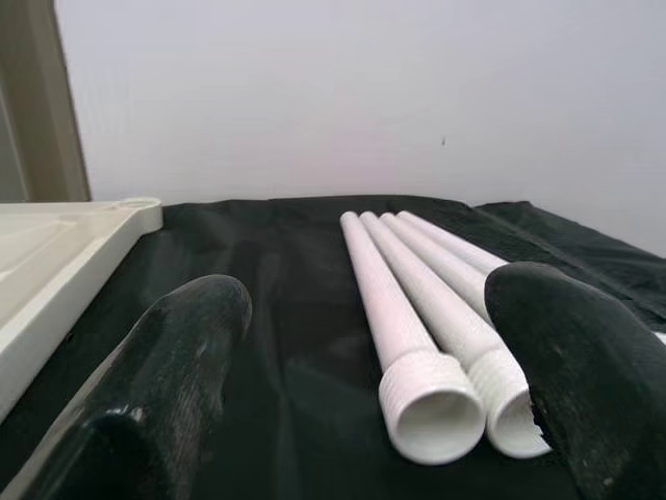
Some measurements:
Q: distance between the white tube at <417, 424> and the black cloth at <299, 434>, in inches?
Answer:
2.4 inches
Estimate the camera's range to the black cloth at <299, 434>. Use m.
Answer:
0.217 metres
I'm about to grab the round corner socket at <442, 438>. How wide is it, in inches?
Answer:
1.8 inches
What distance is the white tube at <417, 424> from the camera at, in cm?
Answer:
21.0 centimetres
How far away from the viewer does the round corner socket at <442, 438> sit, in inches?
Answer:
8.0 inches
